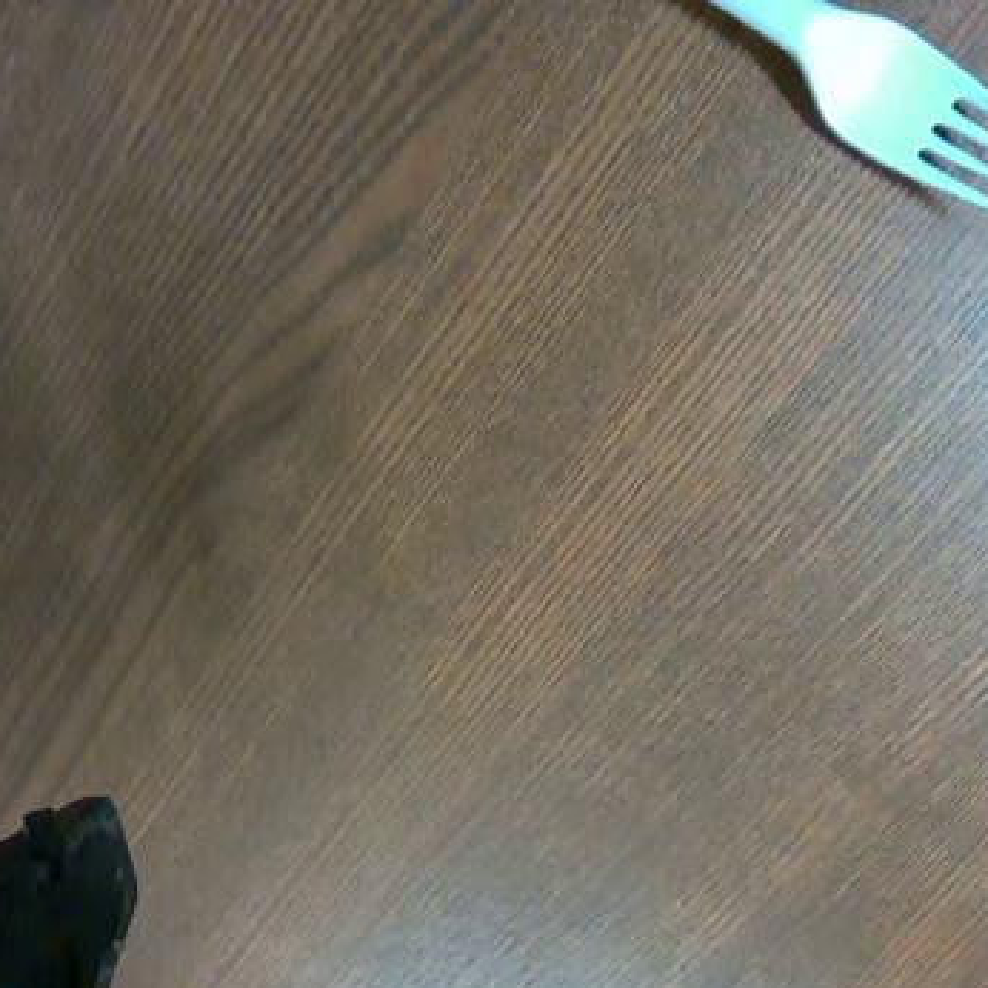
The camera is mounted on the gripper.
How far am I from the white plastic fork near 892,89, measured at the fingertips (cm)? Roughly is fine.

18

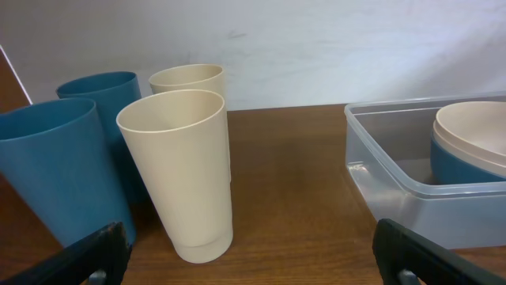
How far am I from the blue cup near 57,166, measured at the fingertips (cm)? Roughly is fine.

20

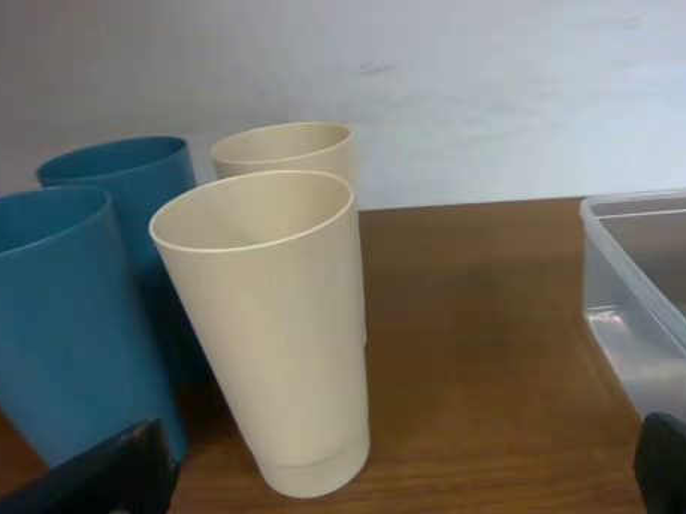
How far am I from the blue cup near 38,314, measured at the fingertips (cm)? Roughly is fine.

20

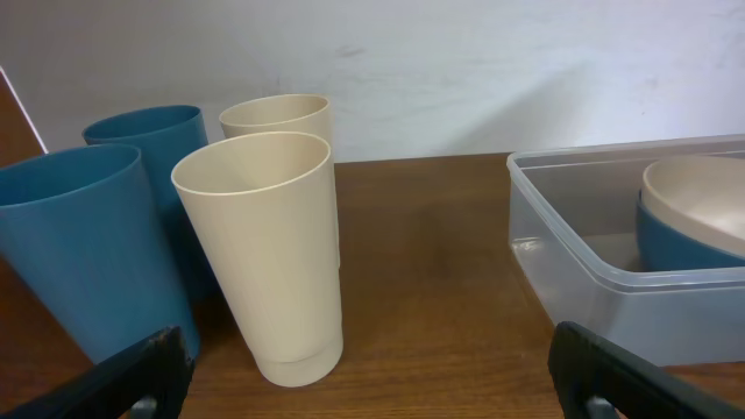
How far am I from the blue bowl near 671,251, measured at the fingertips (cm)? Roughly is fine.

30

